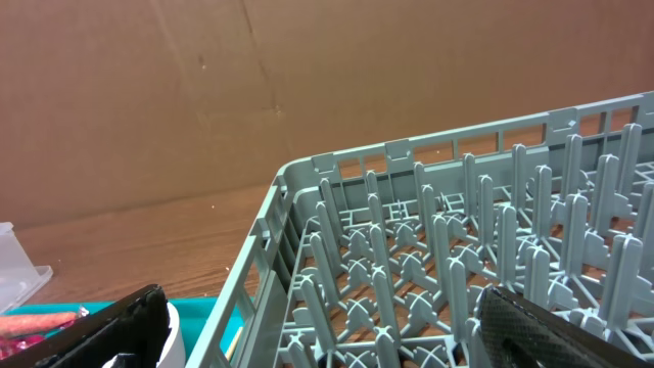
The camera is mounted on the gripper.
Q1. I need to know if the point at (577, 71) is closer than 1000 mm to the camera.
A1. Yes

Q2. Next: depth of the point at (215, 140) minus depth of the point at (142, 324).
A2. 550 mm

Q3. Would you say the point at (484, 238) is behind the point at (223, 176), depth-wise, from the camera's view?
A3. No

Q4. is the point at (35, 46) further away than 1000 mm from cam
A4. No

